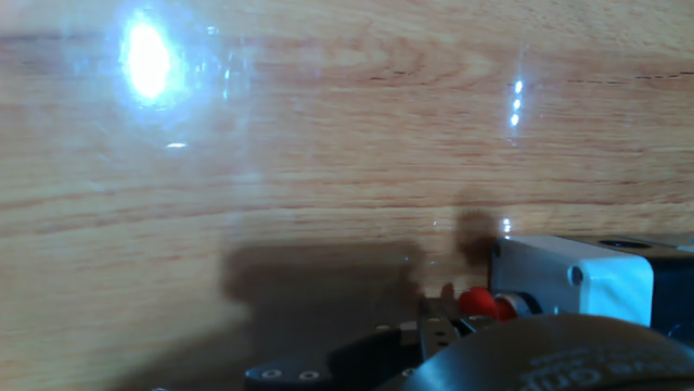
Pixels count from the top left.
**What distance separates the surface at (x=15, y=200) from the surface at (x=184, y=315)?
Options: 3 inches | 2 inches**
3 inches

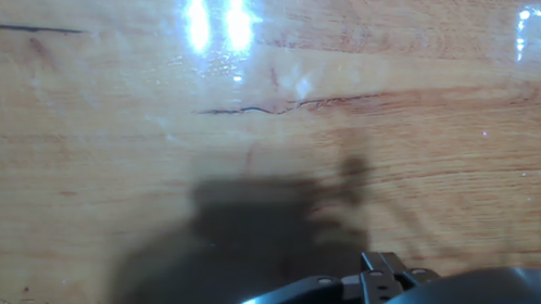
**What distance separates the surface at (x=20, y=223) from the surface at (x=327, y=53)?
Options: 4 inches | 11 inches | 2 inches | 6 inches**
11 inches

